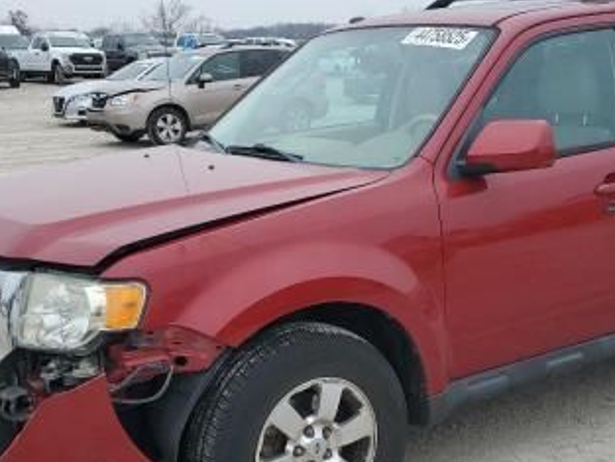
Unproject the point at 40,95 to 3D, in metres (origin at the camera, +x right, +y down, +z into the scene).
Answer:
(-8.64, -4.36, 34.88)

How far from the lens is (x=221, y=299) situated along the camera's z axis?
330cm

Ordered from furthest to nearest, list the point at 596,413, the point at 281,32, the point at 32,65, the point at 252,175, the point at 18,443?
the point at 281,32
the point at 32,65
the point at 596,413
the point at 252,175
the point at 18,443

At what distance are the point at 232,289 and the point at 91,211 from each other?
22.5 inches

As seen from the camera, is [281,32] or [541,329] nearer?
[541,329]

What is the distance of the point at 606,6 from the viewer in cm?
455

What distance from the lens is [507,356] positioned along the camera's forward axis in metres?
4.10

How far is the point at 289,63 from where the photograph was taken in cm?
511

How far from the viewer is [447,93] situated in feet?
13.4

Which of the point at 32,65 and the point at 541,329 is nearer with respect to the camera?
the point at 541,329

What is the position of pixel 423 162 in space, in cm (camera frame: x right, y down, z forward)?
(43, -25, 385)

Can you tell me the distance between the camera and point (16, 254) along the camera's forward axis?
334cm

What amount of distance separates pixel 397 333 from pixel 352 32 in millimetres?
1745

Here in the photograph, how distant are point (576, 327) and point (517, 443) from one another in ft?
2.02

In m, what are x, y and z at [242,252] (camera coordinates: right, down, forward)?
(-0.21, 0.07, 3.38)

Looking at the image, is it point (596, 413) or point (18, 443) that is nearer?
point (18, 443)

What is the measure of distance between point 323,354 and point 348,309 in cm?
29

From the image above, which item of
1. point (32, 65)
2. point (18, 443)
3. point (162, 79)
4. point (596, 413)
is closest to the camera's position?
point (18, 443)

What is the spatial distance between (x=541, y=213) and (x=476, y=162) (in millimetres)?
449

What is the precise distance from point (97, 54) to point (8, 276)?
119 feet

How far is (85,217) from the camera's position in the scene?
346cm

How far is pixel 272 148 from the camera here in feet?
14.3

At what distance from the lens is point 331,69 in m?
4.74
